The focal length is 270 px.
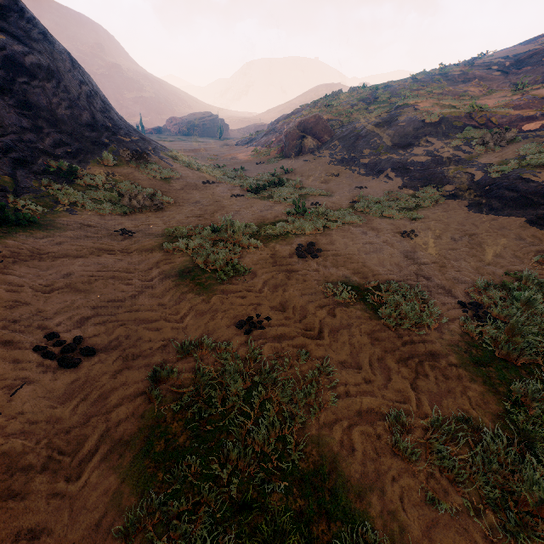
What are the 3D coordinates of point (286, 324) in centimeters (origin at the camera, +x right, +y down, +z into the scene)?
(22, 76, 395)

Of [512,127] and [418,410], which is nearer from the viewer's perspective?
[418,410]

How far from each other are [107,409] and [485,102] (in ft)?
76.1

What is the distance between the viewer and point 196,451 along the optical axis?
233 centimetres

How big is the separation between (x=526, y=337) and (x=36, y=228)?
8645 millimetres

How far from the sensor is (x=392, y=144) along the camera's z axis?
1519cm

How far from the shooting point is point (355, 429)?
101 inches

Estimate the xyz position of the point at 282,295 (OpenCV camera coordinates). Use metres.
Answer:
(0.18, 0.39, 4.59)

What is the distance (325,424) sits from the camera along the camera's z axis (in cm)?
263

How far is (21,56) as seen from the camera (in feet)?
33.0

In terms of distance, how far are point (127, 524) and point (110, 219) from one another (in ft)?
23.7

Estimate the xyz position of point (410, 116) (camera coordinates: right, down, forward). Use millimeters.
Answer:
(8188, -9196, 16125)

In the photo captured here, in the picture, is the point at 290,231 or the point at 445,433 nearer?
the point at 445,433

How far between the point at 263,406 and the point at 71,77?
53.5ft

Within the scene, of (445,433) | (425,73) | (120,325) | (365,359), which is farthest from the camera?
(425,73)

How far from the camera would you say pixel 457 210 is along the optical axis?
9.14m

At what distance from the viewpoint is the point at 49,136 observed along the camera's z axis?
9.67m

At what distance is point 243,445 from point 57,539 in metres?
1.33

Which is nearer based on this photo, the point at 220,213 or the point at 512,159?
the point at 220,213

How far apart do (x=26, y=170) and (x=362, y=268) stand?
31.2ft

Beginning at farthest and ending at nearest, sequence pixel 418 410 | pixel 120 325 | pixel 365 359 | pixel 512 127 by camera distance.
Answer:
1. pixel 512 127
2. pixel 120 325
3. pixel 365 359
4. pixel 418 410

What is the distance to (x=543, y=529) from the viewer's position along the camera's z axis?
1.88 metres

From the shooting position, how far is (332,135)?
19.6 m
